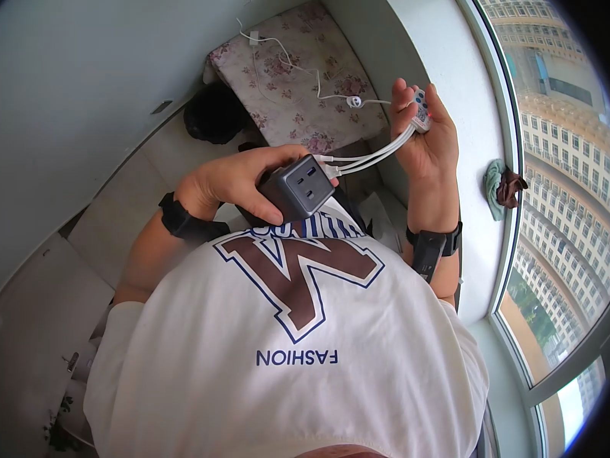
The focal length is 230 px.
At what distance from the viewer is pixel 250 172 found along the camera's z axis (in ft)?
0.762

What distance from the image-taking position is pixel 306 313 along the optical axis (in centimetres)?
17.7

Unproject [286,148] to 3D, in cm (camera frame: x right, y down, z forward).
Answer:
(-1.8, -8.6, 24.1)

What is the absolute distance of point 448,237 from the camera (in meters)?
0.251

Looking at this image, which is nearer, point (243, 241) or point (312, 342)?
point (312, 342)

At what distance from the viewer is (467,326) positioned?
0.677m

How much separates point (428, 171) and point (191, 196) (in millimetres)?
270

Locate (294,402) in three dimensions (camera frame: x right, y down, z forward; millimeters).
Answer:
(-3, 122, 132)

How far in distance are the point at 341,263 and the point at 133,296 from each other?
0.269m

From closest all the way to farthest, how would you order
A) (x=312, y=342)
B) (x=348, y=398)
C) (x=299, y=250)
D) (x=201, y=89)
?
(x=348, y=398), (x=312, y=342), (x=299, y=250), (x=201, y=89)

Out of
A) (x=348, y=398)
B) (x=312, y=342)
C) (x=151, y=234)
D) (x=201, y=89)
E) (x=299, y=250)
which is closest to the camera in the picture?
(x=348, y=398)

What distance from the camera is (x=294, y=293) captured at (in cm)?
19.1

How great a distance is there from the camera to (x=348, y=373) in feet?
0.513

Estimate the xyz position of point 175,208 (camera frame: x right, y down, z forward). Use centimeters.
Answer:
(-15.3, -2.5, 24.8)

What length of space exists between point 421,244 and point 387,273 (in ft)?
0.198

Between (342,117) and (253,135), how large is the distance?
1.707 feet

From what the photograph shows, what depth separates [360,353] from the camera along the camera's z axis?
0.552 feet

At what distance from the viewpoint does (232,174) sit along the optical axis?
0.750 ft

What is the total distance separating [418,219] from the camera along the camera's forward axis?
25.8 cm

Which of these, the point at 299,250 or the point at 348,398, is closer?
the point at 348,398

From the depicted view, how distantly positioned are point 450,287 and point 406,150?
206 mm

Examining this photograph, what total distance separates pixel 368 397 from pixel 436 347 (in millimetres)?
77
